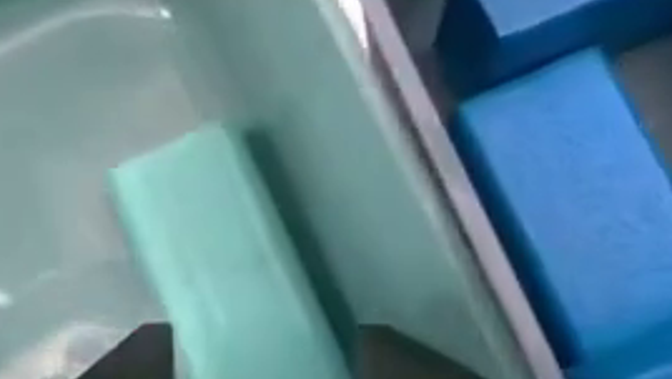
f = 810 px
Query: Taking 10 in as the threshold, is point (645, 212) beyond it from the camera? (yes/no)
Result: No.
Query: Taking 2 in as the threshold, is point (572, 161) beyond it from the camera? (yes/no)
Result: Yes.
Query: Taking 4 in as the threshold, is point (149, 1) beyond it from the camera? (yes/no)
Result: Yes.
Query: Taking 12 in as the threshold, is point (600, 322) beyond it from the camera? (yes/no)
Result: No.
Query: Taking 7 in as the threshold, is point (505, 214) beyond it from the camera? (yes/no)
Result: No.
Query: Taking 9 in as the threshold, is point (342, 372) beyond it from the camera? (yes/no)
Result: No.
